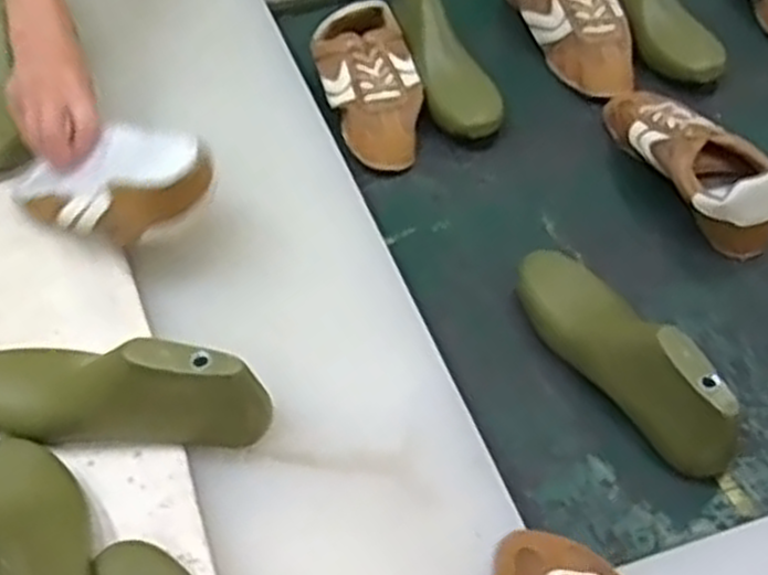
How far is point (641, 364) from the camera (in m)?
0.716
